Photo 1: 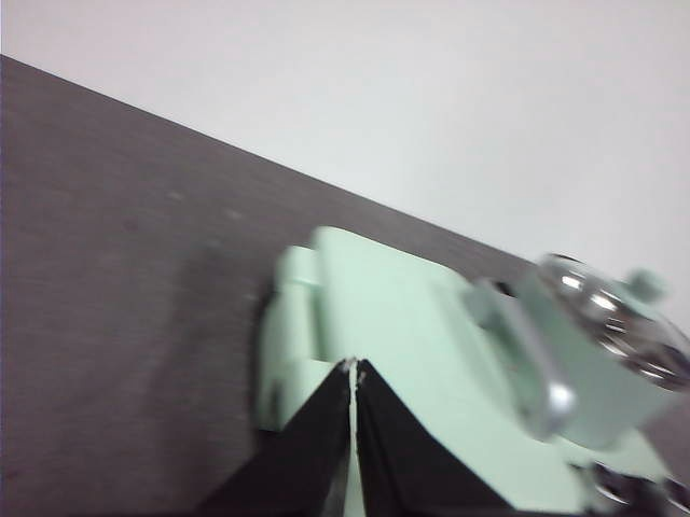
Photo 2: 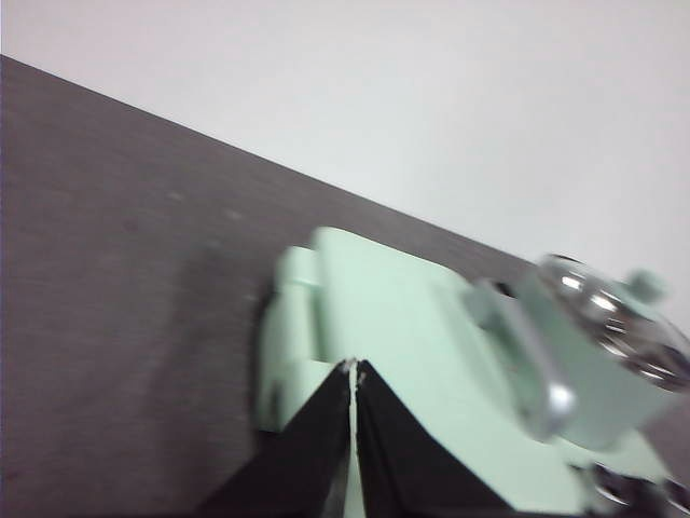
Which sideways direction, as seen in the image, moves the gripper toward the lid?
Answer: right
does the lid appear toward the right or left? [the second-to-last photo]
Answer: right
